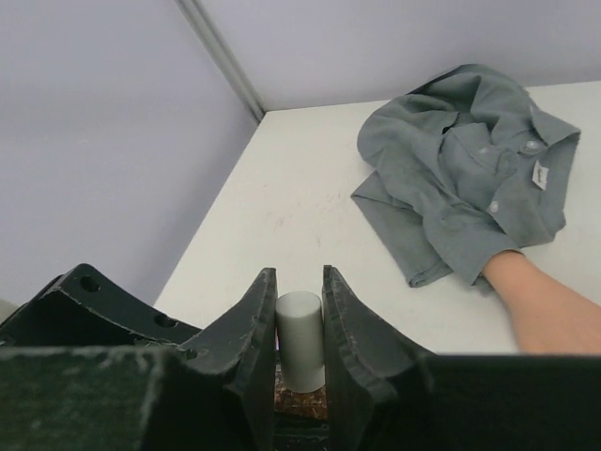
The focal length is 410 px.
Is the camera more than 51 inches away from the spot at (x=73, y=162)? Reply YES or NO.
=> NO
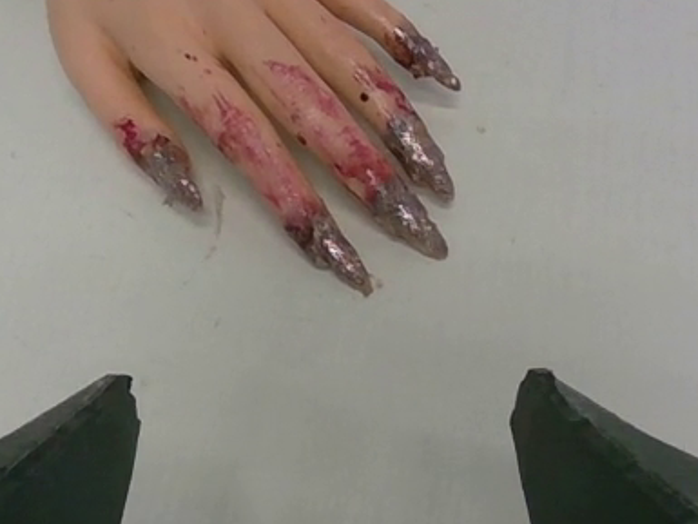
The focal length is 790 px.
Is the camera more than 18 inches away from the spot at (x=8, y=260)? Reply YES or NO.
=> NO
